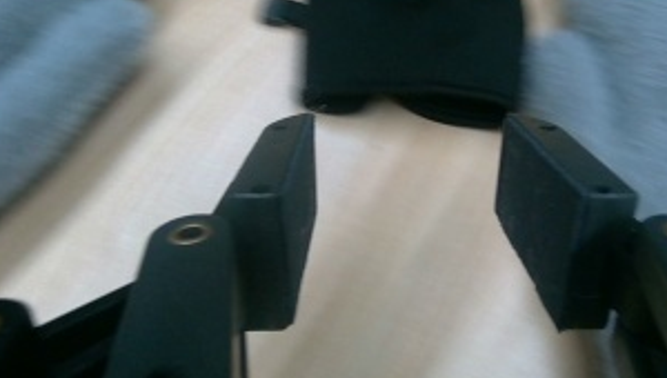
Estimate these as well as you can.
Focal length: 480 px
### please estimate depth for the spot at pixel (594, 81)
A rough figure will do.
About 7 in.

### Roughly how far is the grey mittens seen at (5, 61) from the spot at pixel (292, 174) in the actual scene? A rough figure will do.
About 5 in.

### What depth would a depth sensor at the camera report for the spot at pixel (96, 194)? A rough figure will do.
About 7 in.

